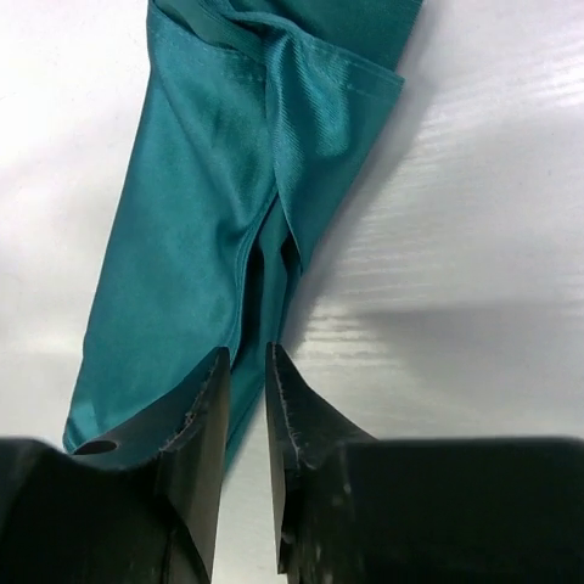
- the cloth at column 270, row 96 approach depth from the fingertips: 61 millimetres
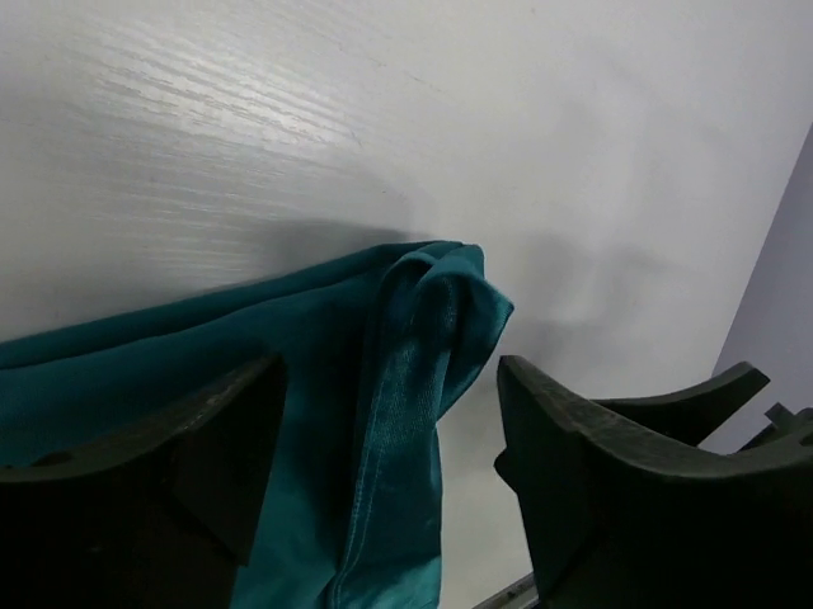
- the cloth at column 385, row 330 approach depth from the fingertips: 16 millimetres
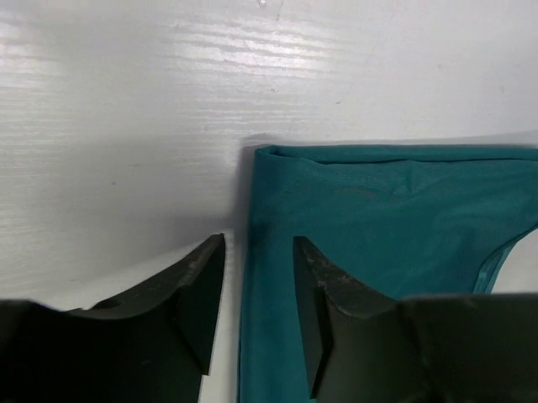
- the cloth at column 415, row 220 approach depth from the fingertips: 48 millimetres
